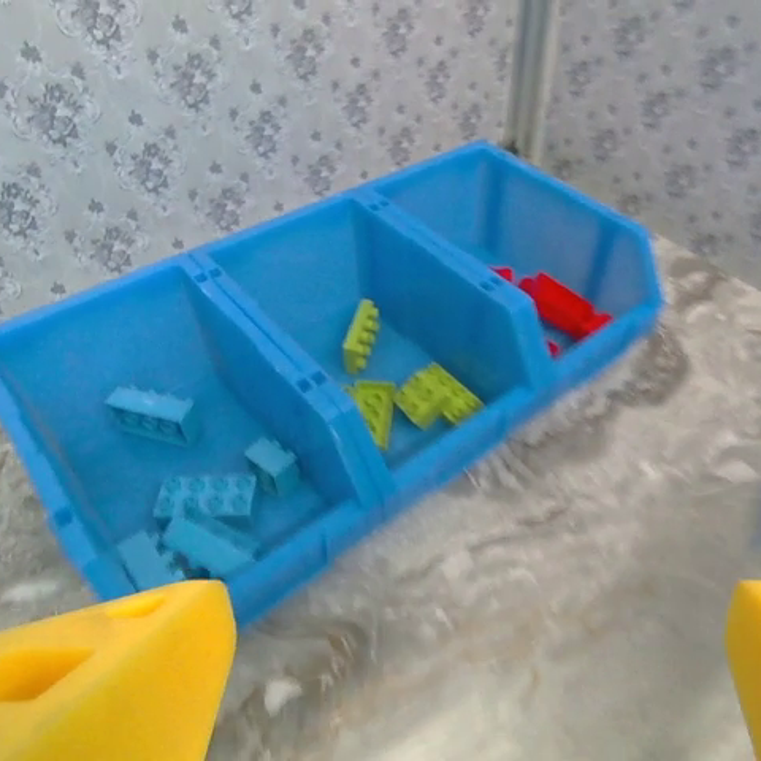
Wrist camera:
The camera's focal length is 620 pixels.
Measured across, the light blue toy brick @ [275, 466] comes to 30 millimeters.
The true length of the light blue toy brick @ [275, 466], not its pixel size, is 43 millimeters.
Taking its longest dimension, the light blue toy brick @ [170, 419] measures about 68 millimeters.
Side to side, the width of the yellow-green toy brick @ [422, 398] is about 37 millimeters.
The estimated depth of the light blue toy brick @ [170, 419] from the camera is 453 millimeters.
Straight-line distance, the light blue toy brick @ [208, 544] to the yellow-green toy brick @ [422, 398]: 186 millimeters.
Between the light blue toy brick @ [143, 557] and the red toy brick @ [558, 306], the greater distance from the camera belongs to the red toy brick.
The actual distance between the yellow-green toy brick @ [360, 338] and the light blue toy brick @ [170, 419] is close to 160 millimeters.
